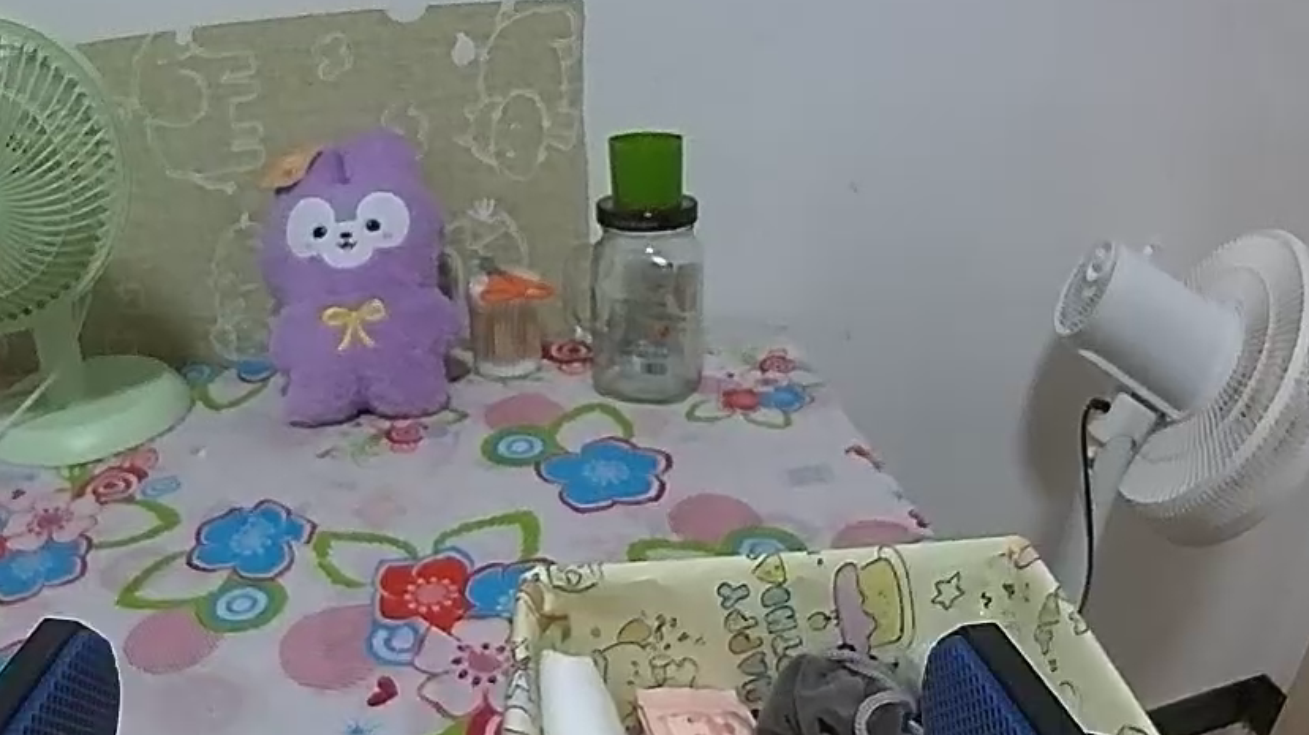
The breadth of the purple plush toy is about 12.5cm.
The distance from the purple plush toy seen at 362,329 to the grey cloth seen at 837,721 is 46.6cm.
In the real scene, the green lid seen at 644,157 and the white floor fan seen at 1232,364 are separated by 52.4cm, point to point.
